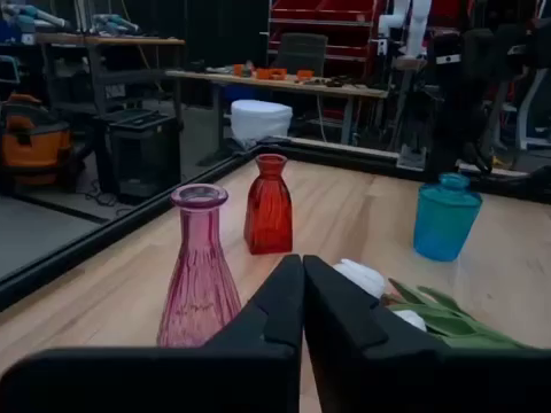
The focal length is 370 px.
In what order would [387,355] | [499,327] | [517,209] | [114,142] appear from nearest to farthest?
1. [387,355]
2. [499,327]
3. [517,209]
4. [114,142]

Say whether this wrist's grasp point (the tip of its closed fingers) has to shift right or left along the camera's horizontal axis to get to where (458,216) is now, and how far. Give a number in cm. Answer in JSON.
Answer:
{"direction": "right", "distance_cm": 19.7}

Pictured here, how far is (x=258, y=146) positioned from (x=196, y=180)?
0.215m

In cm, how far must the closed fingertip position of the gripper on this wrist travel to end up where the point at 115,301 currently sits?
28.8

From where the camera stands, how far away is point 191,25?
4.201 metres

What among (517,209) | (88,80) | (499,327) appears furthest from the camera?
(88,80)

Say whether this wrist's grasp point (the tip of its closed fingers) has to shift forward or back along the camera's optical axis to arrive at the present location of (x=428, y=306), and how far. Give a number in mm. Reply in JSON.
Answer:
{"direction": "forward", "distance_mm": 244}

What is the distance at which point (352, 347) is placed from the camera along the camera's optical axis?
6.2 cm

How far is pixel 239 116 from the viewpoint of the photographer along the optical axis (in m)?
2.589

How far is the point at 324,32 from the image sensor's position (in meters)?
3.593

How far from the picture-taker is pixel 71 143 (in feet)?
8.248

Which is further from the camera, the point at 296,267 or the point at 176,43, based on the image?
the point at 176,43

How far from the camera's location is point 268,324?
0.215 ft

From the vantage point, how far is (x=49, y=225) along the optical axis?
2083mm

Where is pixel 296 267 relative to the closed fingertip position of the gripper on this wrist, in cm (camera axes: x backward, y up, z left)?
(1.4, 0.4, 0.3)

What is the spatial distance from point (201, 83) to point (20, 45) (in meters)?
1.591

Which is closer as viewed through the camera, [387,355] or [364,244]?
[387,355]

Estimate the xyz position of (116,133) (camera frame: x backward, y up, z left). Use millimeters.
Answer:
(-2249, 444, 970)

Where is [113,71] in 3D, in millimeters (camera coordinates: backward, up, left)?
(-3410, 1247, 1504)

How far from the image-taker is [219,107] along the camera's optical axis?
125.77 inches

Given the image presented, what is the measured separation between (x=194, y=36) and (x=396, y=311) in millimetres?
4498

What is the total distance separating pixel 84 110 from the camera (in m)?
3.211

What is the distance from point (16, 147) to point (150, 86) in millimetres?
1886

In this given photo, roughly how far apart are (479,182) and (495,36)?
0.906ft

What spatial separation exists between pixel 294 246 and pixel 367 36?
138.72 inches

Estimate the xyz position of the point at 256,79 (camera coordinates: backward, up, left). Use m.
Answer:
(-2.763, 0.941, 0.142)
